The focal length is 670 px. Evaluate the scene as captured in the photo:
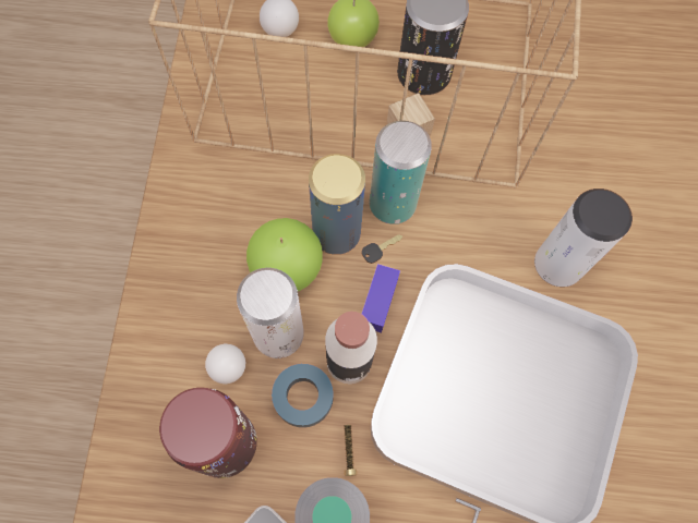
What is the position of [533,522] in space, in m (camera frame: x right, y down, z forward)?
(0.171, 0.242, 0.628)

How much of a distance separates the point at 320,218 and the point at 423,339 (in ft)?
0.553

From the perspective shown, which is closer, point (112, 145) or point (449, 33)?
point (449, 33)

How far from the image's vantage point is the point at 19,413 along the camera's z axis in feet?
4.125

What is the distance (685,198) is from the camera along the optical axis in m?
0.768

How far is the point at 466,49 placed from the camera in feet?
2.745

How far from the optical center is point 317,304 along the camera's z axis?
715 mm

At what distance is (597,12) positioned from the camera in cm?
86.0

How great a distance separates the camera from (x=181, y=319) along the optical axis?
706mm

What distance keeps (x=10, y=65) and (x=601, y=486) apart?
152.5 cm

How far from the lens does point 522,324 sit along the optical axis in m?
0.708

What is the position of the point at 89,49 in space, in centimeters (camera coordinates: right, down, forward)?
(-61.0, -50.0, 156.0)

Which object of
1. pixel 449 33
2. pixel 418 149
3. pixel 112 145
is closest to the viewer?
pixel 418 149

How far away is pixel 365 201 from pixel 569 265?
230 mm

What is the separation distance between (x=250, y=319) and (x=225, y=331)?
0.460 feet

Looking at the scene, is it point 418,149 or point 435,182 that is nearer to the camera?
point 418,149

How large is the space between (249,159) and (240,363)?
0.249 metres

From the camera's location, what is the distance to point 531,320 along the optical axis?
2.328 feet

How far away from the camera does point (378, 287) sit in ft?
2.278

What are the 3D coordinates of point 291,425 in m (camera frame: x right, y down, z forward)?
(-0.057, 0.164, 0.669)

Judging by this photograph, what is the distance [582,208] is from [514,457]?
0.814ft

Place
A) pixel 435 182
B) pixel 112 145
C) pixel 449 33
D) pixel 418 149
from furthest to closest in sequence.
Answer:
pixel 112 145 → pixel 435 182 → pixel 449 33 → pixel 418 149
